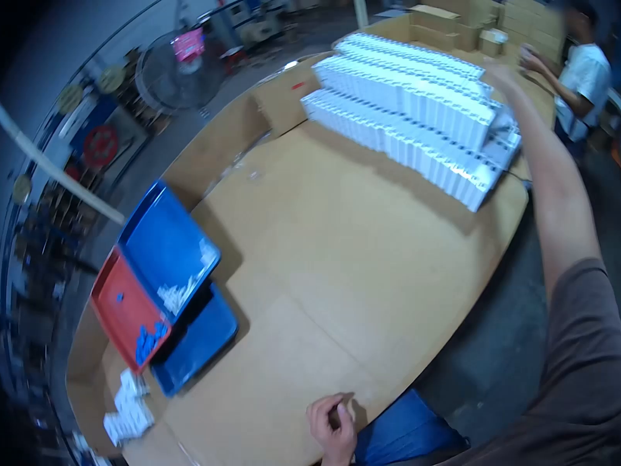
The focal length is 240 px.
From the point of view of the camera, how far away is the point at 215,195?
2.276 ft

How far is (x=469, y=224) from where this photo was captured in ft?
1.42

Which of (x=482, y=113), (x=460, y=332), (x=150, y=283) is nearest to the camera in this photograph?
(x=482, y=113)

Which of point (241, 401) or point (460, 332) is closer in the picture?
point (241, 401)

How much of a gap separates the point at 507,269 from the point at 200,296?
1271mm

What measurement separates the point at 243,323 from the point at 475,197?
1.924 ft

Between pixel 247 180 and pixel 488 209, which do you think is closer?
pixel 488 209

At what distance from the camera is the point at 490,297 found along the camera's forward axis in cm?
83.7

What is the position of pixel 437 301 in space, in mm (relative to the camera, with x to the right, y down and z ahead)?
(244, 134, 404)

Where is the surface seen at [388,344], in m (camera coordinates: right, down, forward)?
(0.144, 0.213, 0.402)

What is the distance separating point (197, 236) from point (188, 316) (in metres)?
0.23

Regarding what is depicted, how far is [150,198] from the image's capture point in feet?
1.86

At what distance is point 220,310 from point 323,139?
0.54 m

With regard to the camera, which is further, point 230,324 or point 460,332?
point 460,332

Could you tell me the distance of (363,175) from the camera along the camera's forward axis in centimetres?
56.5

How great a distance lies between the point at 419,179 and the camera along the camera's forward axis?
51.4 cm

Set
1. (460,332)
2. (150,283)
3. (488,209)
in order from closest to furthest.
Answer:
1. (488,209)
2. (150,283)
3. (460,332)

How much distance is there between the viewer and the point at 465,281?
15.69 inches

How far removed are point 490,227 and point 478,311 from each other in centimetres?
65.5

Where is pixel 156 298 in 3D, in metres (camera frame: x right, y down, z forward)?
(-0.420, 0.171, 0.529)

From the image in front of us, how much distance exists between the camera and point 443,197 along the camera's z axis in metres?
0.48

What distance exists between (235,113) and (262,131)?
11.4 cm

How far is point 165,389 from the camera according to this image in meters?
0.45
